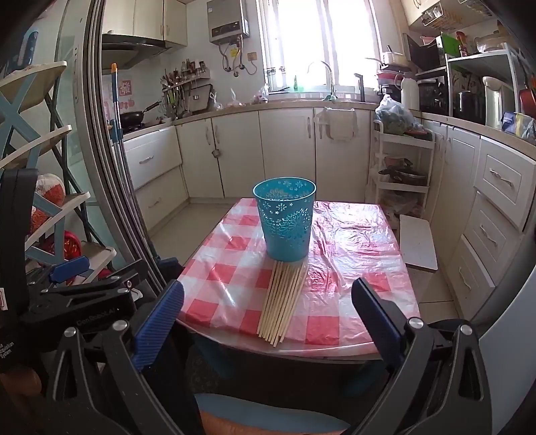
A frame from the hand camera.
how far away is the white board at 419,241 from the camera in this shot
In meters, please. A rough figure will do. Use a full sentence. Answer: The estimated depth of the white board at 419,241 from the camera is 0.68 m.
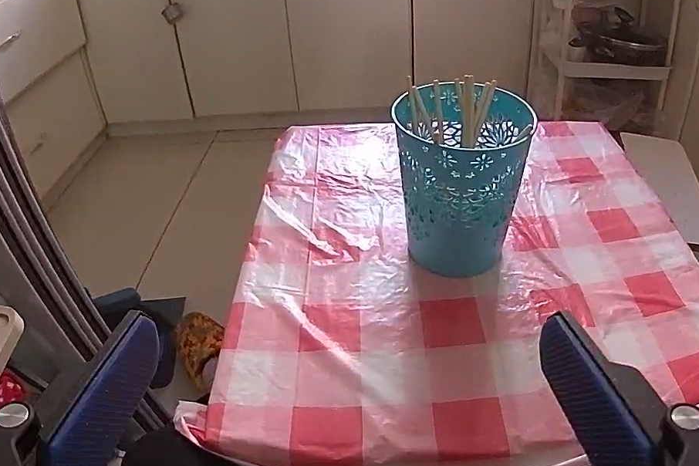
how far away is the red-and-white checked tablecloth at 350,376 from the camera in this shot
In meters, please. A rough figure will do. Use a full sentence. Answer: The estimated depth of the red-and-white checked tablecloth at 350,376 from the camera is 0.37 m.
